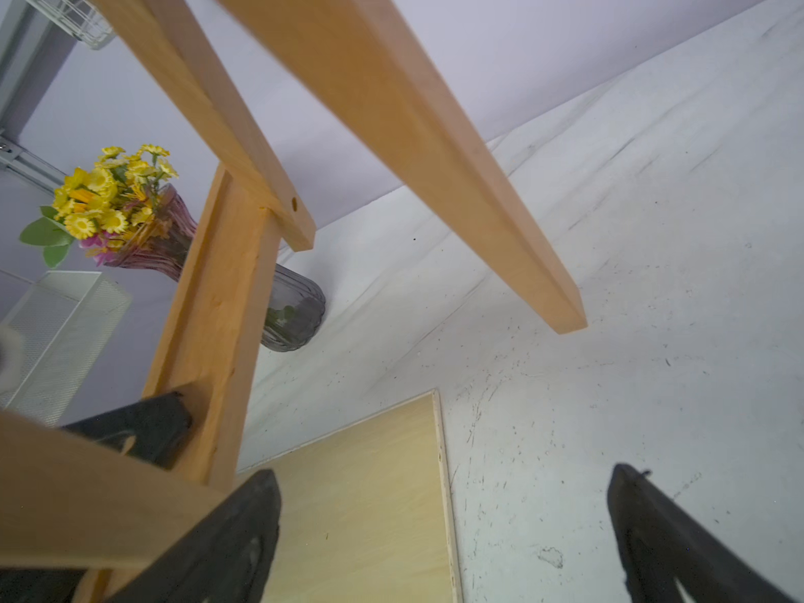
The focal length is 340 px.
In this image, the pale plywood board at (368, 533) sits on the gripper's left.
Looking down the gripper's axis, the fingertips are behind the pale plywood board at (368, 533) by 11 cm.
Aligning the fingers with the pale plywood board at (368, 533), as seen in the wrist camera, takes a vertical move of 21 cm down.
